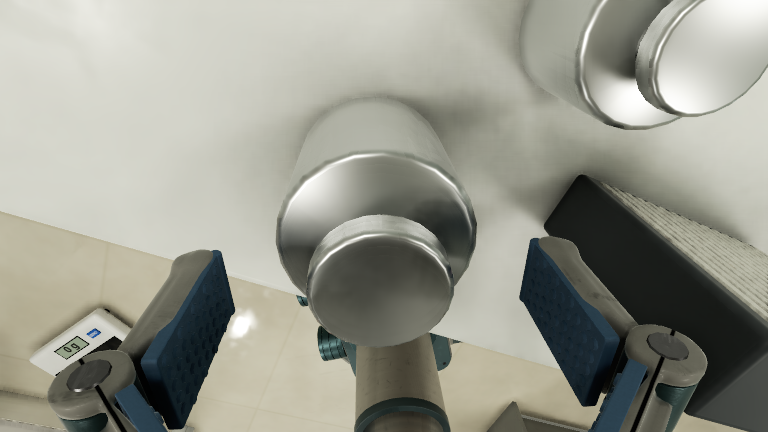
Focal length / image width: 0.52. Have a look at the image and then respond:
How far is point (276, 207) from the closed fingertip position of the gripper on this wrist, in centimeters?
8.8

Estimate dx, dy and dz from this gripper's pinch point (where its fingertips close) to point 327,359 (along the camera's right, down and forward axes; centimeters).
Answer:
(-13.9, 33.9, 88.8)

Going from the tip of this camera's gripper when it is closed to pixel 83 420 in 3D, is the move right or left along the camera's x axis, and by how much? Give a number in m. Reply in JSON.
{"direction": "left", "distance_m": 0.057}

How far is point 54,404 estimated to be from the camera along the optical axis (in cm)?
7.9

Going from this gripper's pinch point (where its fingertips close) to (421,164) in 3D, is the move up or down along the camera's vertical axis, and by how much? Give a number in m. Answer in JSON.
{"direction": "up", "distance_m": 0.034}

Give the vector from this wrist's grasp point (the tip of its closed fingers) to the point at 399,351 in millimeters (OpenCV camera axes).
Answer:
(30, 229, 615)

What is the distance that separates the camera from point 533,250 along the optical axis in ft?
0.423

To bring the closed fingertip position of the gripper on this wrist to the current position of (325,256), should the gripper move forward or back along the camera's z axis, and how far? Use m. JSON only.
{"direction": "back", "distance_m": 0.028}

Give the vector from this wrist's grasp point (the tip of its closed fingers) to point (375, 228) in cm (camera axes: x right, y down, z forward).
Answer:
(0.0, -1.6, -3.0)

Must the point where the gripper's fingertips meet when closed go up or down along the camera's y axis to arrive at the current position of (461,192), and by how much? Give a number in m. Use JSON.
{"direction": "up", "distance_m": 0.026}

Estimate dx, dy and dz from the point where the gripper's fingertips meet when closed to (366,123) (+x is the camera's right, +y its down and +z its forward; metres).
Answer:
(-0.004, -0.051, 0.008)

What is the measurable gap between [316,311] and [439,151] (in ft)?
0.225

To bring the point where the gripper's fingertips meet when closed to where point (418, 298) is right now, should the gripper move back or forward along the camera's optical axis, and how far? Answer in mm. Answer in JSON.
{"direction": "back", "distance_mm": 20}

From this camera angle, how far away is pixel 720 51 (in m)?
0.105

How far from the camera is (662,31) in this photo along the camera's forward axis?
0.338 feet

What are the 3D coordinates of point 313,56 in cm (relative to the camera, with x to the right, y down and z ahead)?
(-2.9, -6.6, 16.9)

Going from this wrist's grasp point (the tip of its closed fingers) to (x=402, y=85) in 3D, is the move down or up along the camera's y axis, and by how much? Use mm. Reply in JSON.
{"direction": "up", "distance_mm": 75}

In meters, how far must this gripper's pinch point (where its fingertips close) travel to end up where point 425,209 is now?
0.027

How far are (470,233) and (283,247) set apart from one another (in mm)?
61

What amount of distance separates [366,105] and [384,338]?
3.60 inches
